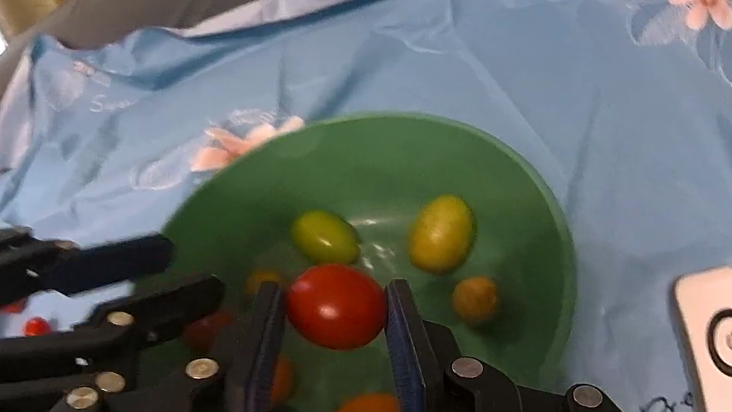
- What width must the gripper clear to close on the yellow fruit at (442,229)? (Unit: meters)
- That'd be about 0.035 m.
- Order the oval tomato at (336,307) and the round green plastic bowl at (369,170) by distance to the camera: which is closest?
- Going with the oval tomato.
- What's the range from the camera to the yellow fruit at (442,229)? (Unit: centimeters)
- Its depth is about 21.4 cm.
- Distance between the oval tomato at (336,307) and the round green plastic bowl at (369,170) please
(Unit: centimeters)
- About 14.9 cm.
